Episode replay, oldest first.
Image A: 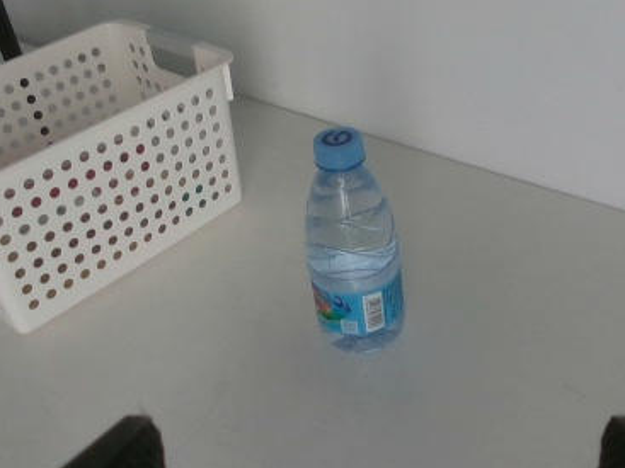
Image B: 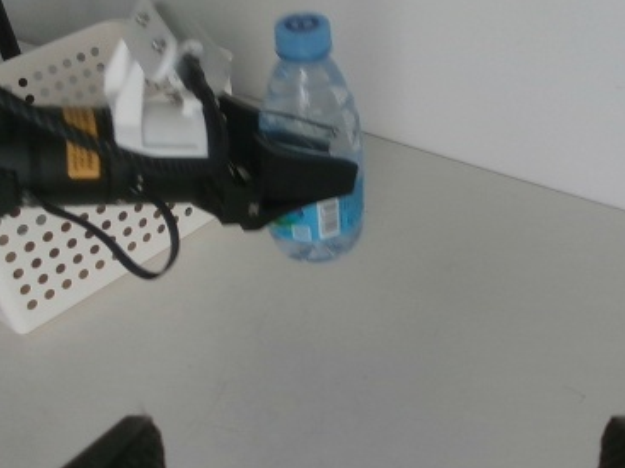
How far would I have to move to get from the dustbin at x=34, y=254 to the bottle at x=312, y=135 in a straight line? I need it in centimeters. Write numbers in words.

Twenty-six centimetres

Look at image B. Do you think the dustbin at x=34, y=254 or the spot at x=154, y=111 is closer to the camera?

The spot at x=154, y=111

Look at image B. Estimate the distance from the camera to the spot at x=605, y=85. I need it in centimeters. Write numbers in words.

Fifty-nine centimetres

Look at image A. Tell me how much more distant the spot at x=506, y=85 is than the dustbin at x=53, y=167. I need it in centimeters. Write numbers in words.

Ten centimetres

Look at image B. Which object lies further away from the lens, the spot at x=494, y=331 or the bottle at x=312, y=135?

The spot at x=494, y=331

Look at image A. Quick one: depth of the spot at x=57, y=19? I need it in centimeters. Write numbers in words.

One hundred eight centimetres

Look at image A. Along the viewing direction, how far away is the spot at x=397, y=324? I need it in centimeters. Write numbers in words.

Fifty-five centimetres

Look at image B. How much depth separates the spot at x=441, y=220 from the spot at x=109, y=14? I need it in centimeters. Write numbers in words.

Thirty centimetres

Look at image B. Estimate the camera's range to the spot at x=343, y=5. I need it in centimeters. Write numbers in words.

Seventy-two centimetres

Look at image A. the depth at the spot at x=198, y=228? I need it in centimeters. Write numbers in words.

Seventy-three centimetres

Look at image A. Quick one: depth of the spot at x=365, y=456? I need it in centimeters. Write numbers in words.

Forty-nine centimetres

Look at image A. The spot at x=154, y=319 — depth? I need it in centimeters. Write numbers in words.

Sixty-four centimetres

